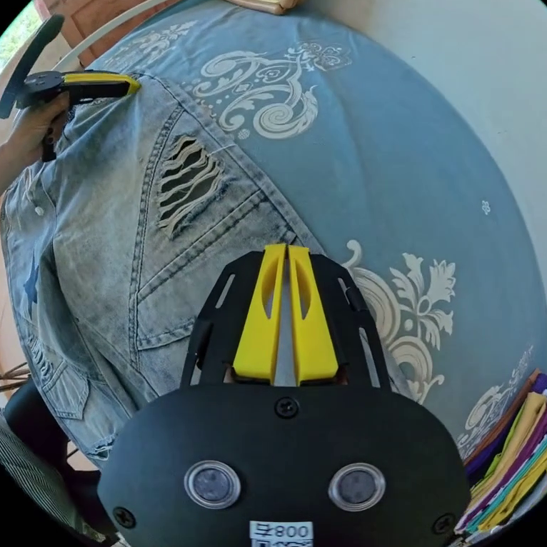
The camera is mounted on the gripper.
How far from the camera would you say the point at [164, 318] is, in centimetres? 20.5
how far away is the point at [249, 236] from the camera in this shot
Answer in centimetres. 21.1
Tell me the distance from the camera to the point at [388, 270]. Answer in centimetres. 21.0
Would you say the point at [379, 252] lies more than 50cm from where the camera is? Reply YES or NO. NO.
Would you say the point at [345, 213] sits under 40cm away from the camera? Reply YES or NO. YES.
